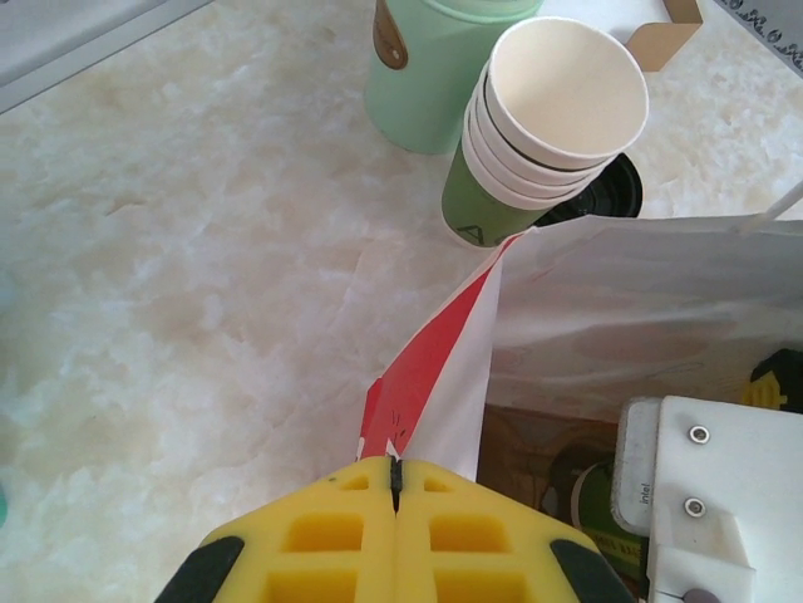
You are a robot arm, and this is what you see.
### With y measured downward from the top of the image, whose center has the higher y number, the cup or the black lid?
the black lid

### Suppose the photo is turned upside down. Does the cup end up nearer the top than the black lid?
no

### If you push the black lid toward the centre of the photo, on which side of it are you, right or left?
right

